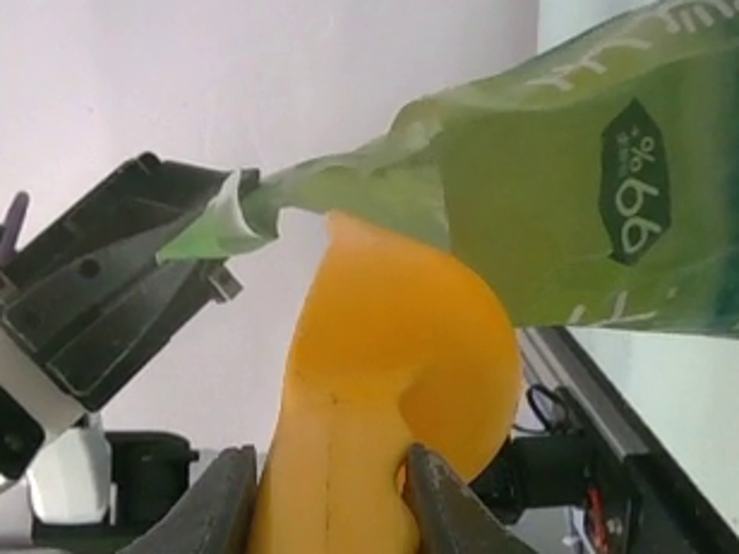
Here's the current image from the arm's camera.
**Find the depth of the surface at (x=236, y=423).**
around 1085 millimeters

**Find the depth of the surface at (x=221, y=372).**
around 1066 millimeters

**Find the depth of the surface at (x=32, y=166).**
around 977 millimeters

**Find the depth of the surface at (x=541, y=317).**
around 279 millimeters

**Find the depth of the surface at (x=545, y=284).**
around 274 millimeters

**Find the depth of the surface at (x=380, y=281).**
around 183 millimeters

